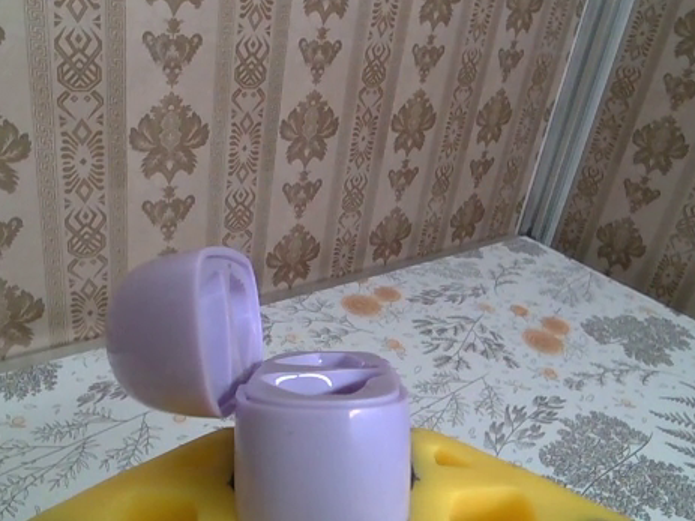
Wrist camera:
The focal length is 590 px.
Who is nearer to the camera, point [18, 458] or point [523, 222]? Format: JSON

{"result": "point [18, 458]"}

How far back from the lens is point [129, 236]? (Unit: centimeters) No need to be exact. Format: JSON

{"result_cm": 48}

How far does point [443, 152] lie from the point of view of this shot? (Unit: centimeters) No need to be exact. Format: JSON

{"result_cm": 70}

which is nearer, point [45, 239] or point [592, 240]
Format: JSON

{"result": "point [45, 239]"}

